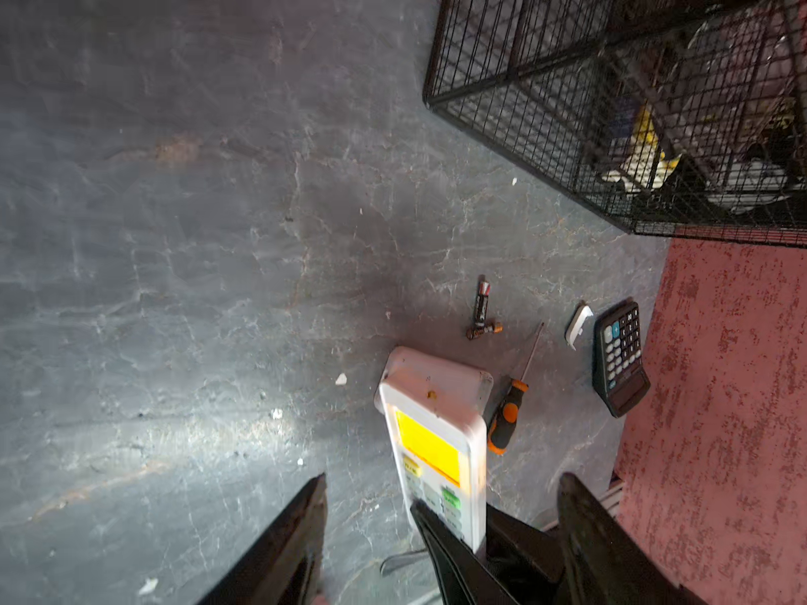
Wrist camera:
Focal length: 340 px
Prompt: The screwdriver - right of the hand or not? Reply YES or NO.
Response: YES.

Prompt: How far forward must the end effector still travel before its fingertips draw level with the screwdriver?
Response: 8.8 inches.

